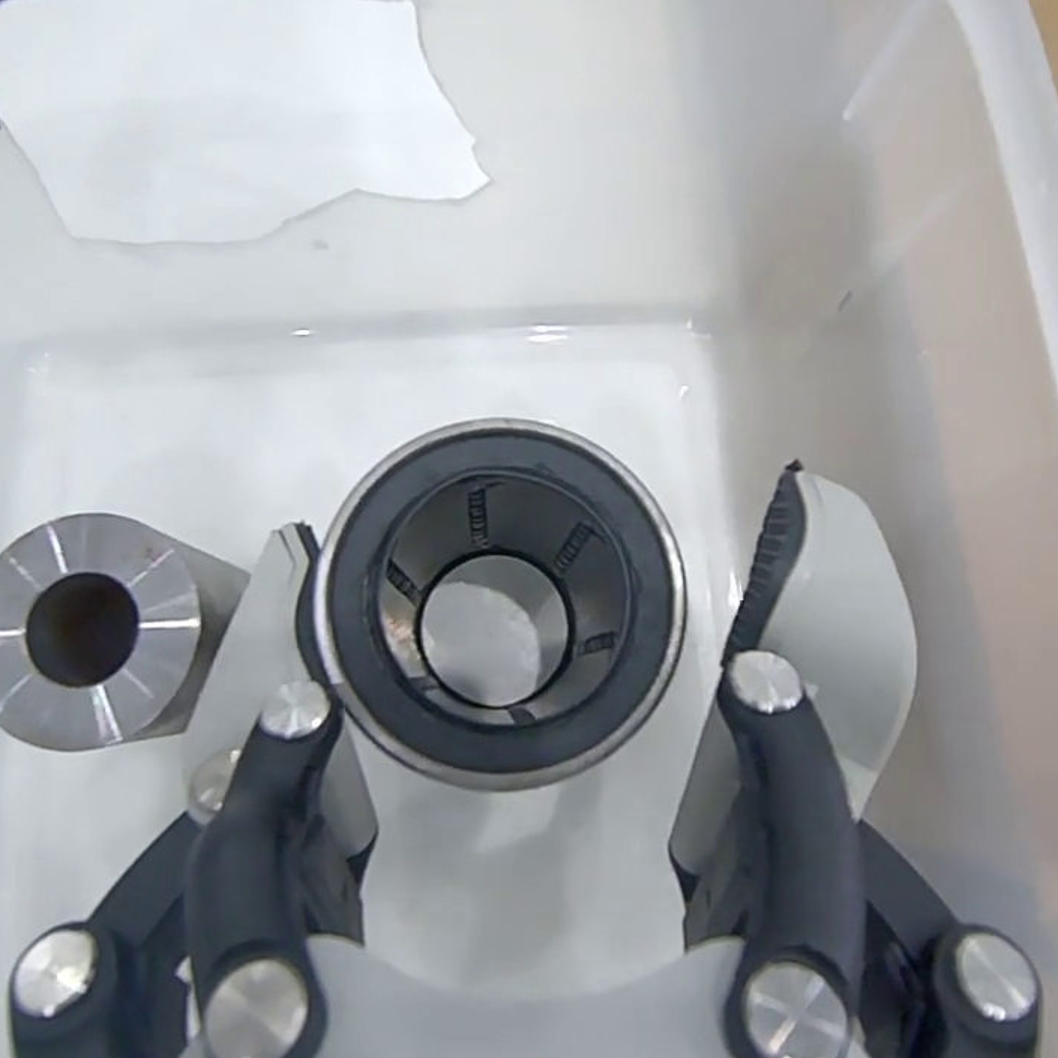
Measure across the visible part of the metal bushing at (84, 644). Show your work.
Physical size ≈ 3.7 cm
Endpoints: (41, 746), (137, 522)
Size in pixels = √((137 - 41)² + (746 - 522)²) = 244 px
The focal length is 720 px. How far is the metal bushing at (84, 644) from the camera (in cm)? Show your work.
Distance from the camera = focal length × physical size / size in pixels = 720 × 3.7 / 244 = 10.9 cm
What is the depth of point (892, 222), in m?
0.112
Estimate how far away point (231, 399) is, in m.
0.175
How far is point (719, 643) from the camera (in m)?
0.170
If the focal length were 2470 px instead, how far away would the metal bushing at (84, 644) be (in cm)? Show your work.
Distance from the camera = focal length × physical size / size in pixels = 2470 × 3.7 / 244 = 37.5 cm
